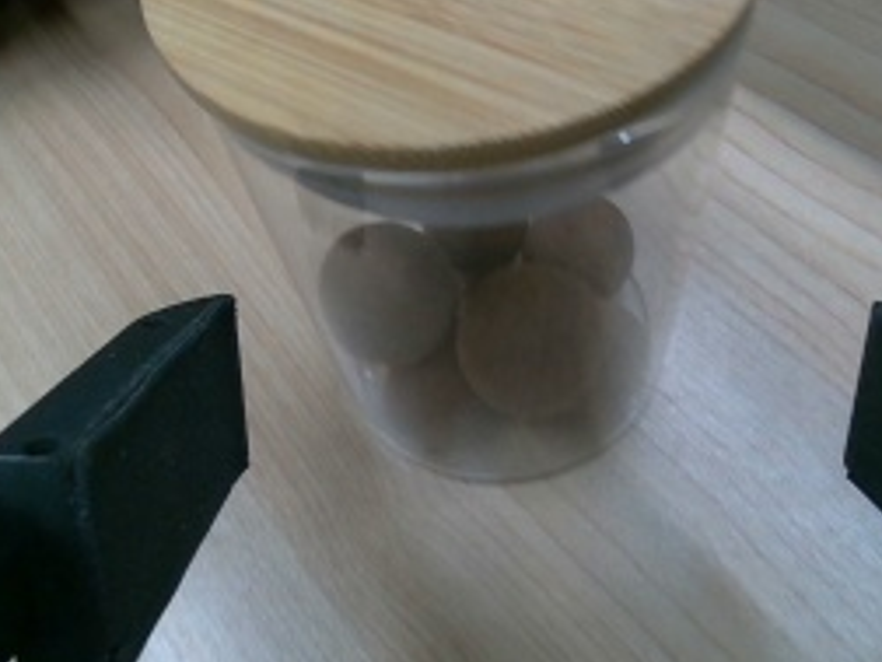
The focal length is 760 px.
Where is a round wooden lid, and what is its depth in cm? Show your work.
Location: (421, 15)
Opposite edges: (145, 15), (743, 15)
Apparent size = 743 - 145 = 598 px
True size ≈ 6.0 cm
Distance = focal length × true size / apparent size = 760 × 6.0 / 598 = 7.6 cm
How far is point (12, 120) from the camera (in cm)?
20.4
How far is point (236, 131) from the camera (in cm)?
7.4
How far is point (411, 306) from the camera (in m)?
0.09
